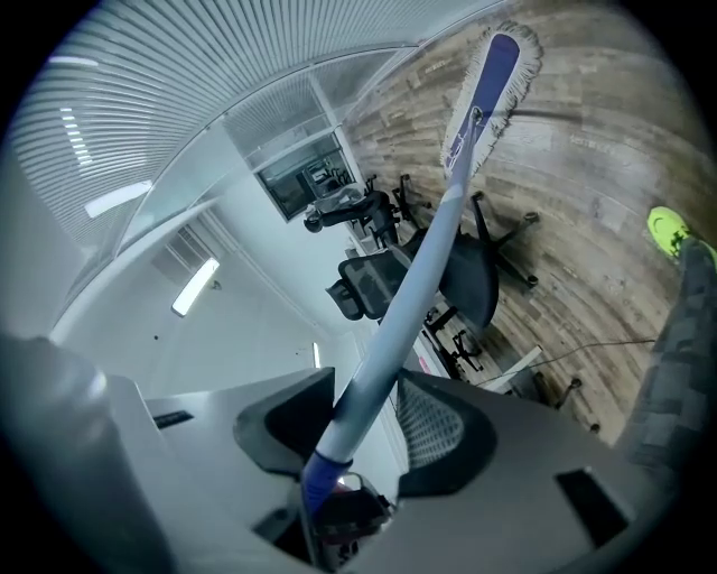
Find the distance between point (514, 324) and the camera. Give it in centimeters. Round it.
approximately 114 cm

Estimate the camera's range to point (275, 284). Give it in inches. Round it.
approximately 155 in

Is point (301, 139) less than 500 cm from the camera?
yes

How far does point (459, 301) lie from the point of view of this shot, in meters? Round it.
approximately 1.00 m

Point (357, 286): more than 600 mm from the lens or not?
yes

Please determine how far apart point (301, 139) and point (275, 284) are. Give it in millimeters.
approximately 3219 mm

